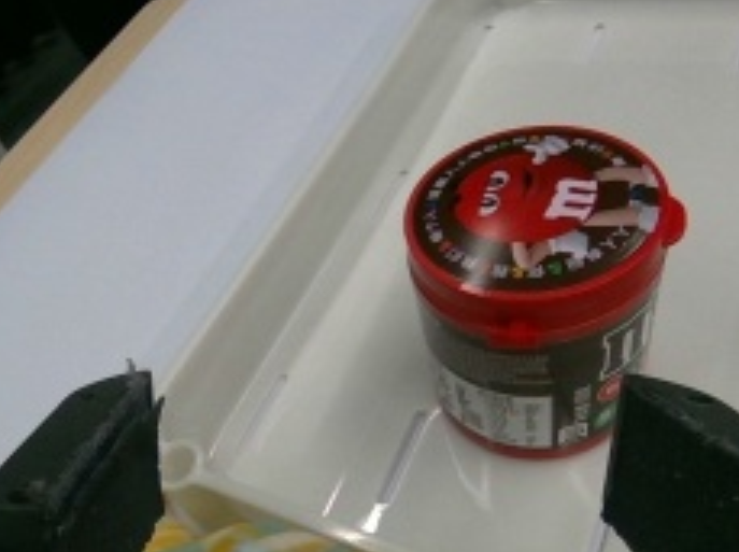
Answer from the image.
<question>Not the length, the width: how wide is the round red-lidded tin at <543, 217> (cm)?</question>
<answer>6.4</answer>
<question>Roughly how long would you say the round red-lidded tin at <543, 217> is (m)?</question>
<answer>0.091</answer>
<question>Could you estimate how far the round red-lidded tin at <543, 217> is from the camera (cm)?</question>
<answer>16.6</answer>
